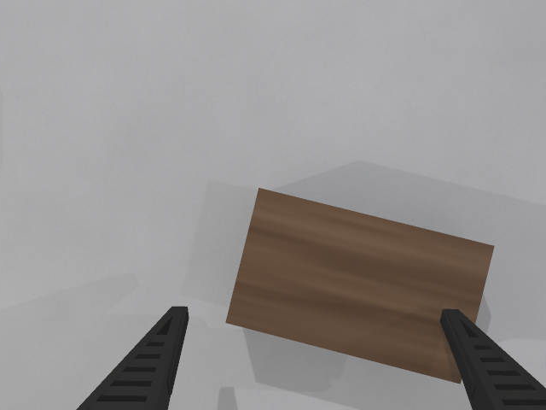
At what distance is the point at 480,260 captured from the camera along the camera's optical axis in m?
0.13

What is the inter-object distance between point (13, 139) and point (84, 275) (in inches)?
1.99

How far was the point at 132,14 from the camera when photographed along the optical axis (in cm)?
16.3

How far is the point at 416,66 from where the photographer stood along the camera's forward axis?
0.16 metres

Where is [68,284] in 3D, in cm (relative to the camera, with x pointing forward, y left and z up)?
(16.3, 6.7, -2.6)

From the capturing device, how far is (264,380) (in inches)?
6.23

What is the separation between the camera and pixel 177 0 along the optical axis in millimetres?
162

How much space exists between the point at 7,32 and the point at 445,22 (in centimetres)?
14.3

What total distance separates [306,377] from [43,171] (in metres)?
0.11

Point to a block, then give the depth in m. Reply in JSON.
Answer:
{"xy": [356, 283], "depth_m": 0.133}

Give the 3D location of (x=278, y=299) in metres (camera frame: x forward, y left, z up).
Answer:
(0.134, -0.002, -0.025)

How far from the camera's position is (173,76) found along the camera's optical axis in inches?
6.36

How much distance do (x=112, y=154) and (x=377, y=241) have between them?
0.09m

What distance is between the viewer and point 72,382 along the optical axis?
0.531 ft

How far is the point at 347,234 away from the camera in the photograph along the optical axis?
0.13 metres
